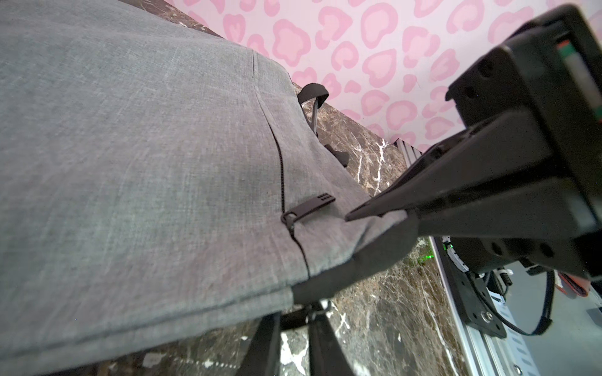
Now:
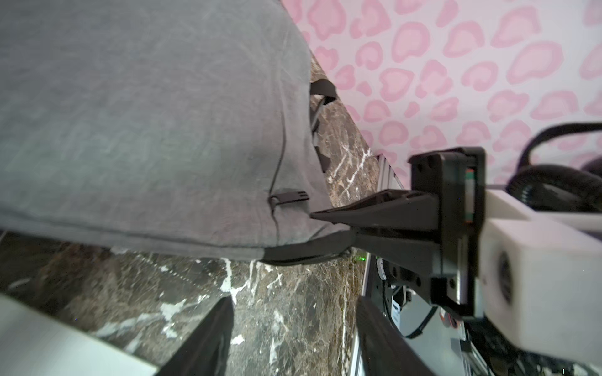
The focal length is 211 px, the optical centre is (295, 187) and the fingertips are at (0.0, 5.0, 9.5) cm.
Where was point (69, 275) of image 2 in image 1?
out of view
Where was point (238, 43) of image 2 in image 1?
[207, 85]
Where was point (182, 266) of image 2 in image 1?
[228, 352]
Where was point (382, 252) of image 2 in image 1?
[469, 226]
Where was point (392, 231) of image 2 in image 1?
[469, 193]
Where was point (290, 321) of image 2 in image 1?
[377, 370]
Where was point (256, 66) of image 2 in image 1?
[232, 97]
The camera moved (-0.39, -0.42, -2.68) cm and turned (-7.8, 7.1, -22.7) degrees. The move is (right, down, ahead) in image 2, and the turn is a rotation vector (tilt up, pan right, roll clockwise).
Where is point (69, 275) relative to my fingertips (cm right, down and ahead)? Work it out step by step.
In image 1: out of view, so can't triangulate
Estimated depth ≈ 12.5 cm
Right of the camera ≈ -13.4 cm
Down from the camera ≈ 5.0 cm
From the fingertips = (right, down, depth) − fingertips = (-13.4, 5.0, 12.5) − (0.0, 5.0, 9.5) = (-13.4, 0.0, 3.0) cm
Between the fingers? no
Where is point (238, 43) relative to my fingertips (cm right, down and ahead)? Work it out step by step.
In image 1: (207, 85)
Lens distortion: small, but non-square pixels can throw off triangulation
Estimated depth ≈ 21.9 cm
Right of the camera ≈ -5.9 cm
Down from the camera ≈ -14.0 cm
From the fingertips = (right, down, depth) − fingertips = (-5.9, -14.0, 21.9) − (0.0, 5.0, 9.5) = (-5.9, -19.0, 12.4) cm
Between the fingers? no
